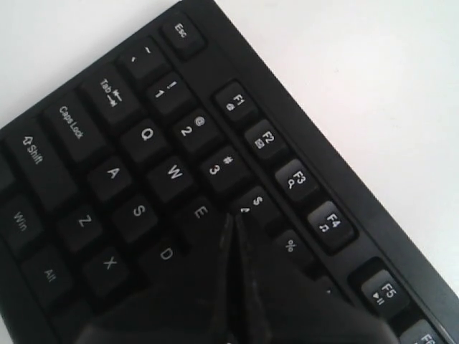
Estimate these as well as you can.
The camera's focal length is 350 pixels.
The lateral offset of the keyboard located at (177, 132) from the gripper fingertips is 0.021 m to the left.
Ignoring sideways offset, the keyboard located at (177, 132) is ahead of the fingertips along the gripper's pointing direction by 0.033 m.
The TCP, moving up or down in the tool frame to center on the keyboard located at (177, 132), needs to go 0.035 m up.
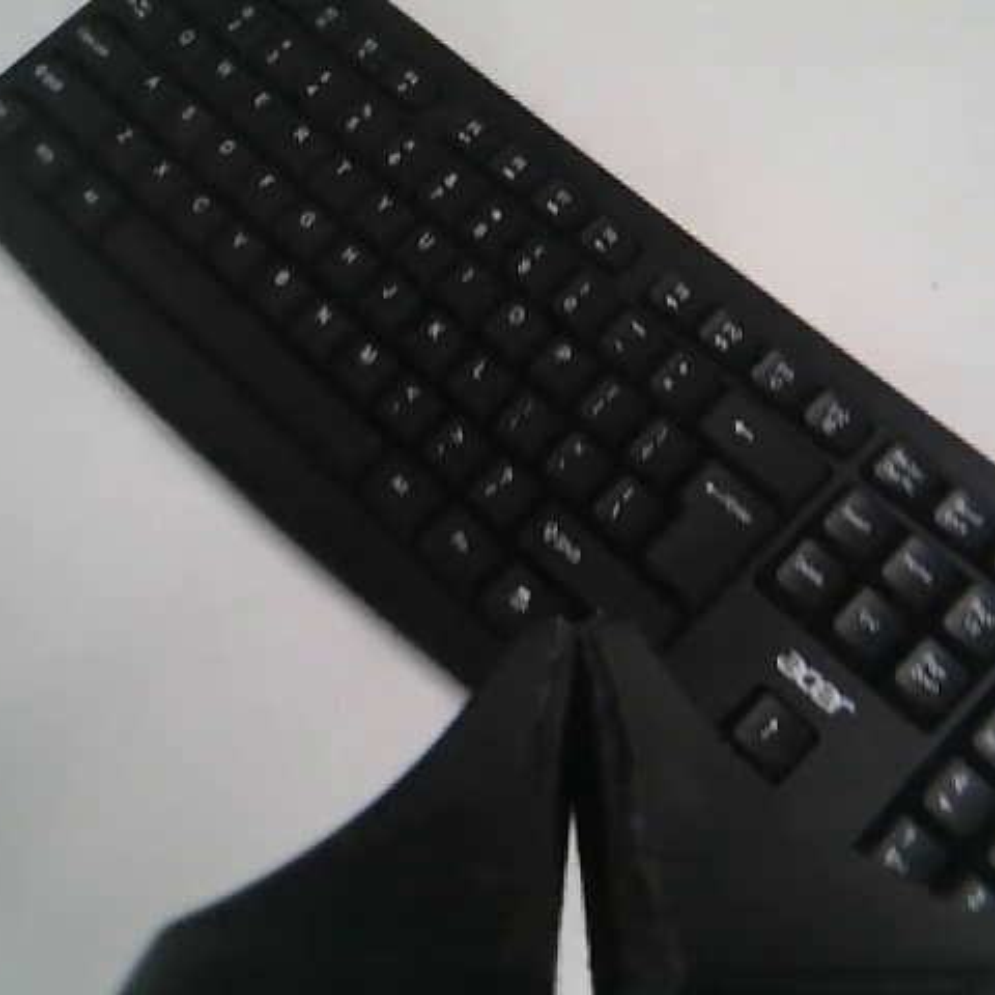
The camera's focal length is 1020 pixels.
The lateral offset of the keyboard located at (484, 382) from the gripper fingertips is 0.022 m to the left.
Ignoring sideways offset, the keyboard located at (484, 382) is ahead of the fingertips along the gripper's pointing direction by 0.180 m.
